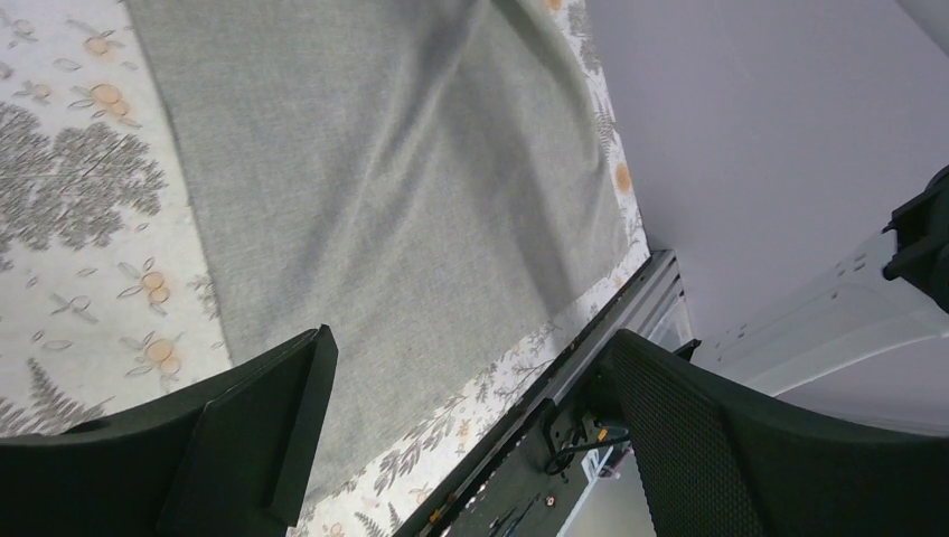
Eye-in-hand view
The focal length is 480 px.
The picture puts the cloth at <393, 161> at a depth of 36.8 cm.
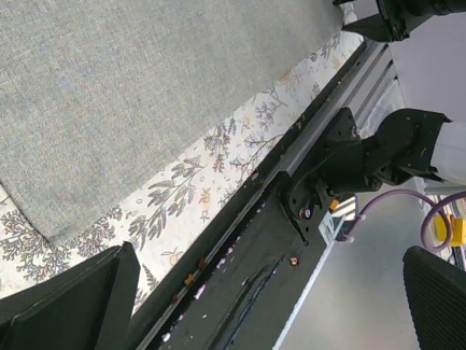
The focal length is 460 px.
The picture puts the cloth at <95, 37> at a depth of 32.7 cm.
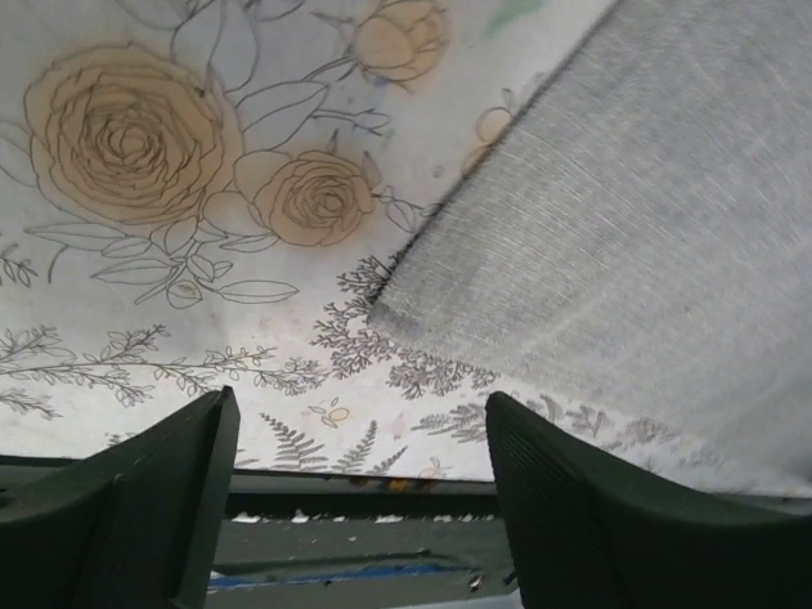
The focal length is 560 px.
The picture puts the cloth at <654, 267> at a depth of 18.3 cm.
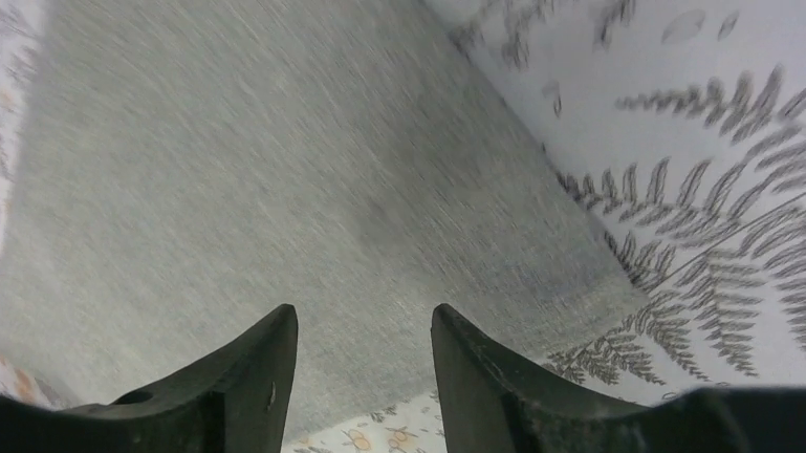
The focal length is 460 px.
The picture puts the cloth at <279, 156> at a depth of 19.3 cm.
